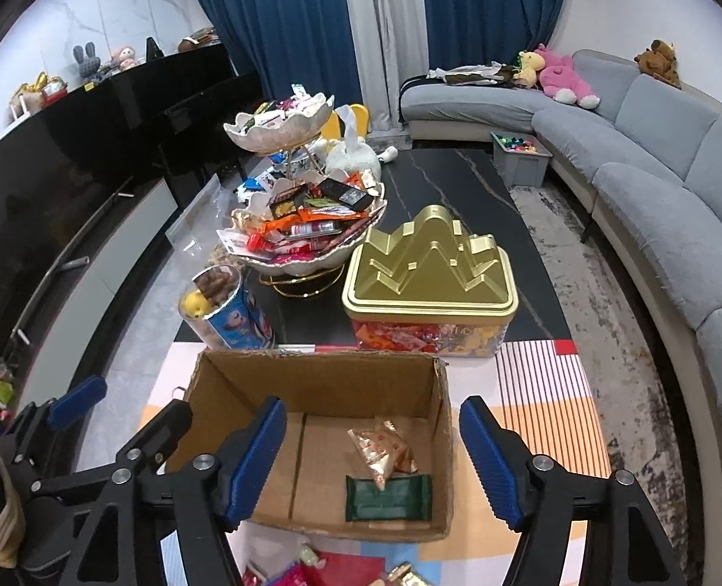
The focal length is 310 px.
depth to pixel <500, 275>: 32.1 cm
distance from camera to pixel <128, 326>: 117.6 cm
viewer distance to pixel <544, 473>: 7.1 cm
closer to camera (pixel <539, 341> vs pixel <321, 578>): pixel <321, 578>
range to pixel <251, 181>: 71.6 cm
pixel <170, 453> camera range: 10.7 cm
